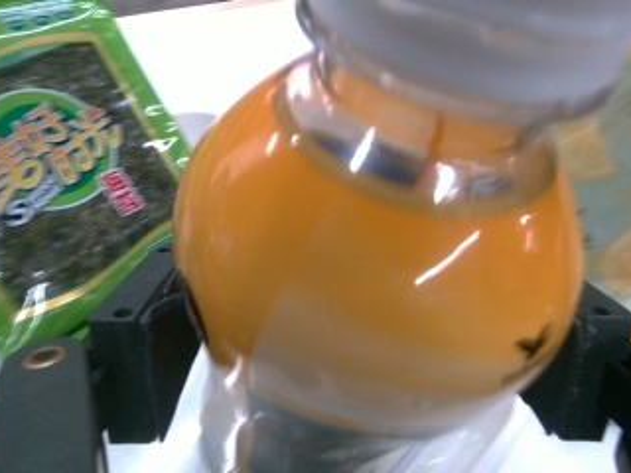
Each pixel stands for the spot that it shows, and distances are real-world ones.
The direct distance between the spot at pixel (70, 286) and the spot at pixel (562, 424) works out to 0.164m.
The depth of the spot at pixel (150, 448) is 0.149m.
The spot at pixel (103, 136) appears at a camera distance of 0.182m.
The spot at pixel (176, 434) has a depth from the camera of 0.149m.
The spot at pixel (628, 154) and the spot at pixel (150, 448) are 0.194m apart.
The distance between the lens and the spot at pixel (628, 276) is 0.167m.
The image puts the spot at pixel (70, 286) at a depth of 0.162m.
